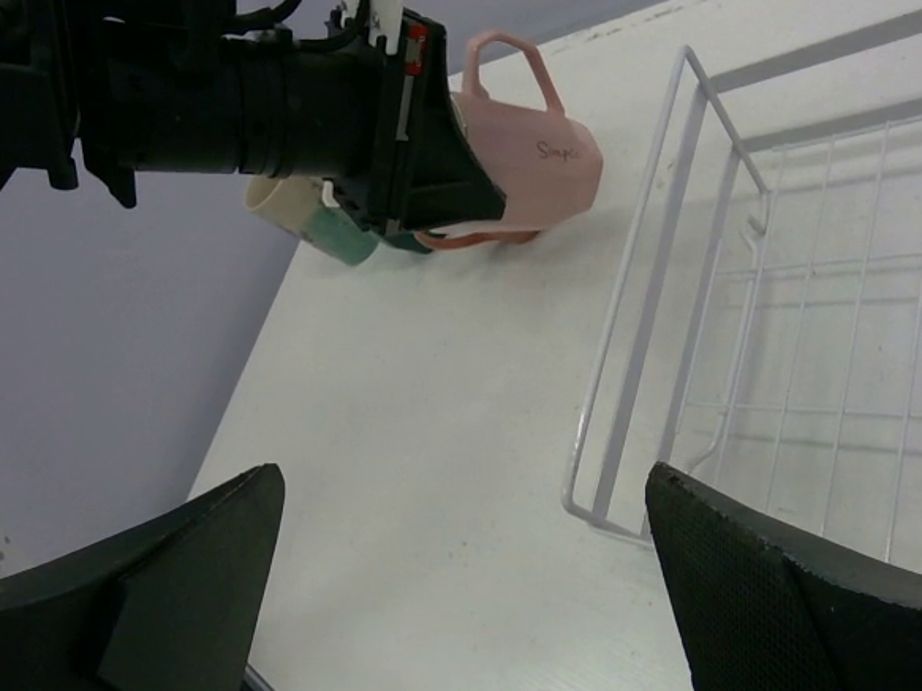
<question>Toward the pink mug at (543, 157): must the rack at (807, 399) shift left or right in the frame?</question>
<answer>left</answer>
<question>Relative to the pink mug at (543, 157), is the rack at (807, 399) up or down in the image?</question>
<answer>down</answer>
